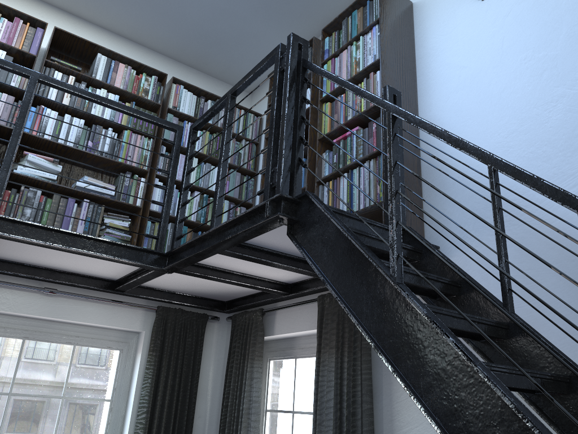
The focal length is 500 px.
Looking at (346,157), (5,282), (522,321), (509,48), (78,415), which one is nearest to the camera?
(522,321)

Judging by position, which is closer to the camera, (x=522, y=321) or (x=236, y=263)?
(x=522, y=321)

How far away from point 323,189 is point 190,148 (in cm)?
86

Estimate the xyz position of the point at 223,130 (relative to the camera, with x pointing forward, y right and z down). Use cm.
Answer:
(267, -35, -35)

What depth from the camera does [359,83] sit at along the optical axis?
3.00 m

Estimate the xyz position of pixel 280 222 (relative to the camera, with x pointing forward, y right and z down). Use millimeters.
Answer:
(1959, -34, 100)

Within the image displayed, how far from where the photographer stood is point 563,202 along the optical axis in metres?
1.10

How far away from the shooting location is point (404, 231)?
227cm

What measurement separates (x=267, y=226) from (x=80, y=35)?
2.83 metres

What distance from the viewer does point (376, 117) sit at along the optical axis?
2812 mm

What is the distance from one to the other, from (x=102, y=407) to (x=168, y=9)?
2.93m

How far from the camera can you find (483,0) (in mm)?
2660

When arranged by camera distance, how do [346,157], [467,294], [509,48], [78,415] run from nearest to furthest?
[467,294] < [509,48] < [346,157] < [78,415]

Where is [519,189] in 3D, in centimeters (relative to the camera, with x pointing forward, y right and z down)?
(218, 100, -3)

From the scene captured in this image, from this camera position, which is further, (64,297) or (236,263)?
(64,297)

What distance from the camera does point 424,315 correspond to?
4.35 feet

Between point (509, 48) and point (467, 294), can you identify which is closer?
point (467, 294)

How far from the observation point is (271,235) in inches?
94.3

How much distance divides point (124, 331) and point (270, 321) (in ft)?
3.52

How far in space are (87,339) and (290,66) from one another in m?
2.42

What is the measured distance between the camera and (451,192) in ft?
8.14

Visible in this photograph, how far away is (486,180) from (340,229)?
98 cm

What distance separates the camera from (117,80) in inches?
147
